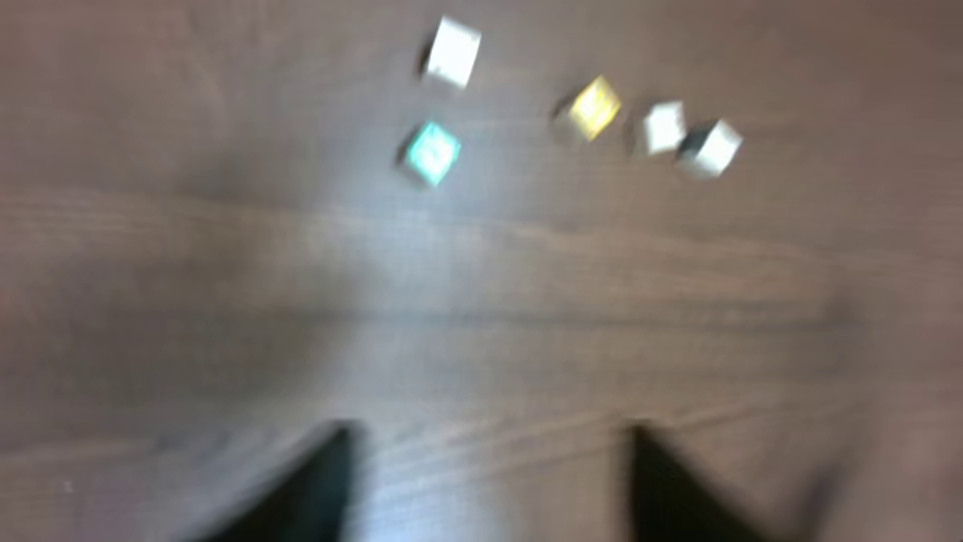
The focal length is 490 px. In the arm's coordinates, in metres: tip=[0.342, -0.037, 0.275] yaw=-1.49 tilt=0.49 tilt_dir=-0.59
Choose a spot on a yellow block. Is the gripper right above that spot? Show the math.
Yellow block: at (596, 104)
Where the gripper would land: (362, 286)
Gap right in the image ≈ 0.175 m
Gap up in the image ≈ 0.141 m
Image right, in the arm's axes = (cos(yaw), sin(yaw)) = (cos(-1.49), sin(-1.49)) = (0.081, -0.997)
Image up, in the arm's axes = (-sin(yaw), cos(yaw)) = (0.997, 0.081)
Move = gap right × image right + gap up × image up = 0.175 × (0.081, -0.997) + 0.141 × (0.997, 0.081) = (0.155, -0.163) m
Target = tip + move = (0.342, -0.037) + (0.155, -0.163) = (0.497, -0.200) m
Length of the move = √(0.155² + (-0.163)²) = 0.225 m
Lined up (within 0.02 m)? 0.225 ≥ 0.02, so no
